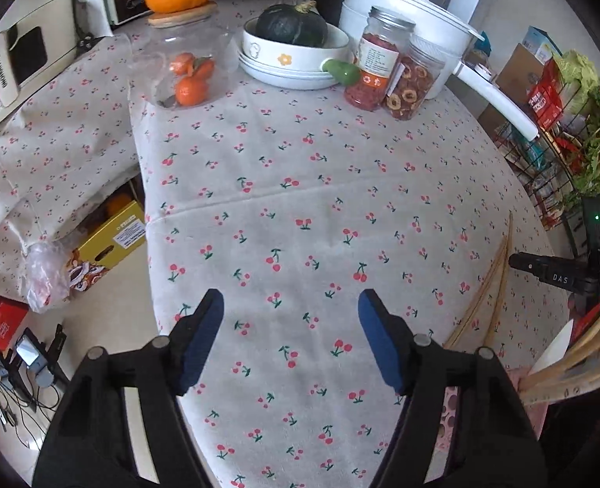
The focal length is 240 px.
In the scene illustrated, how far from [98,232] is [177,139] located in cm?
29.3

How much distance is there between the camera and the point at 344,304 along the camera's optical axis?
0.618 feet

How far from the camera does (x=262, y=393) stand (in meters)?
0.153

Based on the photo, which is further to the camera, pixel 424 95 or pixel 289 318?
pixel 424 95

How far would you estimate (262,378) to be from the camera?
0.517ft

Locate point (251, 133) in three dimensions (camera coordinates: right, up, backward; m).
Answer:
(-0.052, 0.118, -0.235)

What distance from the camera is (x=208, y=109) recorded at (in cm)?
24.1

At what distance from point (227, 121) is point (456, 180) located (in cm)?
30.1

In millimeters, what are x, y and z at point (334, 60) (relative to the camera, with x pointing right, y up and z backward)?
(44, 218, -225)

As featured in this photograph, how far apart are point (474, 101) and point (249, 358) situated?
1.888 m

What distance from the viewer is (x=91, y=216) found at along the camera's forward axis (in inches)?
13.55

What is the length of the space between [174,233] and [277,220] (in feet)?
0.294

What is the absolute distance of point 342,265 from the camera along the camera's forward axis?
0.200 meters

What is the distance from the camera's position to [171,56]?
6.84 inches

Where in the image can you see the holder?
(452,408)

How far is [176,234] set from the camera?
0.184 m

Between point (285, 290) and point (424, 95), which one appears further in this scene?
point (424, 95)

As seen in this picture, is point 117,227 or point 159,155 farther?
point 117,227

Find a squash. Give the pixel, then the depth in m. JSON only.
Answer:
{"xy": [293, 44], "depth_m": 0.222}

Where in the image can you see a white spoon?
[554, 350]
